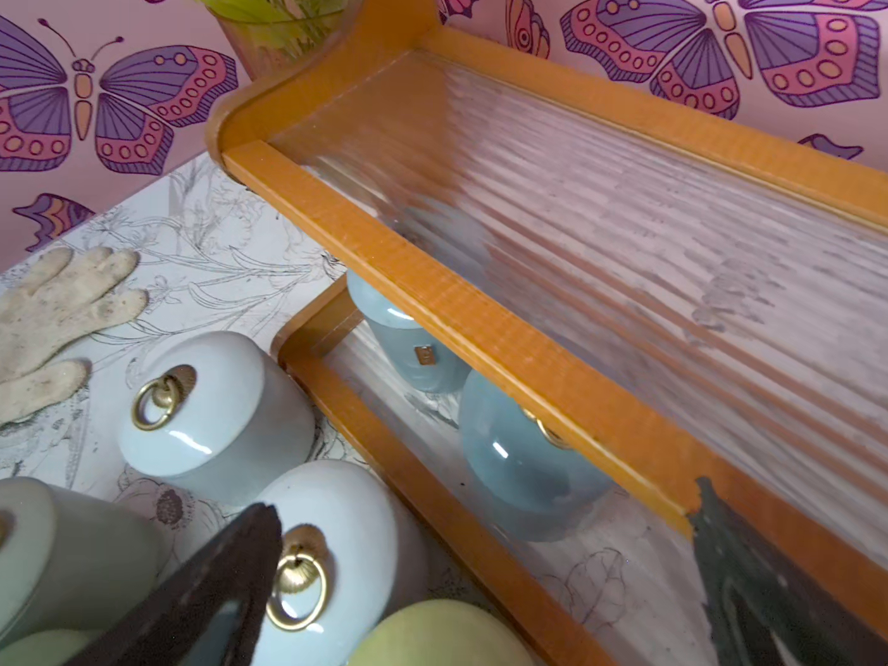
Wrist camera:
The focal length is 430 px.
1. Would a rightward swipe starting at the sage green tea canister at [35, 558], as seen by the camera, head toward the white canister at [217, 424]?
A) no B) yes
B
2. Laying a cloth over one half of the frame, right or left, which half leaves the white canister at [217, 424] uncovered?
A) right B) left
A
